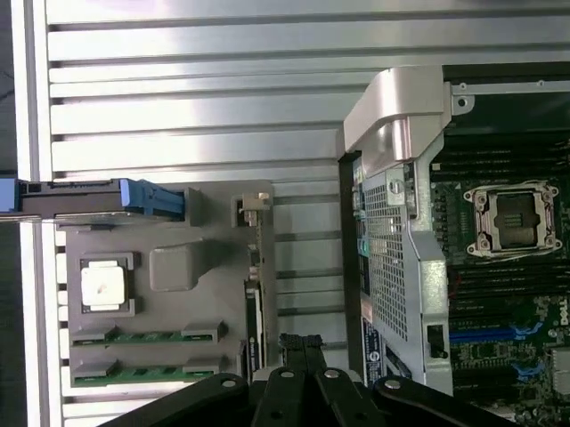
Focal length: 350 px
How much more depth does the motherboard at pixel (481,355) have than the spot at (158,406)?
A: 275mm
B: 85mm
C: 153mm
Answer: A
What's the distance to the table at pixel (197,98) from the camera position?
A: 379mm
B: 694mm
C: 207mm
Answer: A
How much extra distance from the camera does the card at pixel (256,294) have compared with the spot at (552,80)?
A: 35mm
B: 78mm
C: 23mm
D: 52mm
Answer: B
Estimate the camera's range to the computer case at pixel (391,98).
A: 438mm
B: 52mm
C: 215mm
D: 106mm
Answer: C
